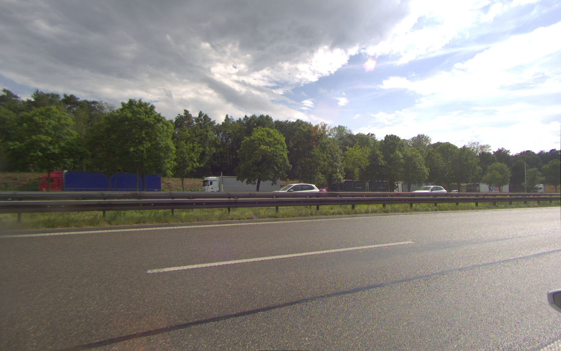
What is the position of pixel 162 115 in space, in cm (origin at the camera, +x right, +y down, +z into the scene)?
(-1409, -694, 3364)

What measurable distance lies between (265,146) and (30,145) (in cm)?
2601

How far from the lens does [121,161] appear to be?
35610mm

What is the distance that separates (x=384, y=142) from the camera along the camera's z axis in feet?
202

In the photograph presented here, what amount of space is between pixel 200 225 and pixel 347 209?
21.5 ft

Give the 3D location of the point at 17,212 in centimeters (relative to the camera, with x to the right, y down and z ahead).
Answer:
(-733, 93, 796)

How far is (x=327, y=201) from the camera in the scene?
40.9 feet

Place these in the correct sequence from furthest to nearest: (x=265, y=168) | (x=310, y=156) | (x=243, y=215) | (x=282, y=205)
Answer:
(x=310, y=156) > (x=265, y=168) > (x=282, y=205) > (x=243, y=215)

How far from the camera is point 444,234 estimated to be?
768 centimetres

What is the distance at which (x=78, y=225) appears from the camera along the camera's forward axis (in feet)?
26.2

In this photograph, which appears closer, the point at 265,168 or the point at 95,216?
the point at 95,216

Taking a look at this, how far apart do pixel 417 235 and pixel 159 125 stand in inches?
1282

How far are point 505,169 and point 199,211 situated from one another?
9095cm

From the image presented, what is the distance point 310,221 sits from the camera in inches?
372

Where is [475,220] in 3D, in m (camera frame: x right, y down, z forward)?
(7.33, 1.56, 10.93)

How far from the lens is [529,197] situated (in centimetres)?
2161

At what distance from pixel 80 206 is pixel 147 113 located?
27.7m

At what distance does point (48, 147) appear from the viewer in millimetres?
29094

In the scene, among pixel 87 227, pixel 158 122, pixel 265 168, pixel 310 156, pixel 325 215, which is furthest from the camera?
pixel 310 156

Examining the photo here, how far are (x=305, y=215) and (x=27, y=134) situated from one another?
3132 cm

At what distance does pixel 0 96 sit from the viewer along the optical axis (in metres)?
64.6

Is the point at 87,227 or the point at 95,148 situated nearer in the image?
the point at 87,227

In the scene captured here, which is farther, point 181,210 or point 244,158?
point 244,158
